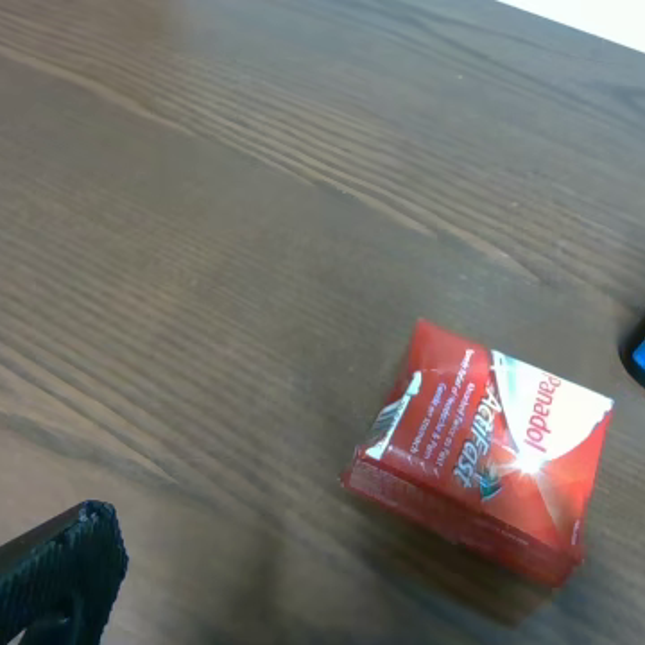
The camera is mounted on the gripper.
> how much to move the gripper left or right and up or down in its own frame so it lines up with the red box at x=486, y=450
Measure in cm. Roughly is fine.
Right by 4 centimeters, down by 6 centimeters.
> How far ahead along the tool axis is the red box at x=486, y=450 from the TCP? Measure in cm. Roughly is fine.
9 centimeters.
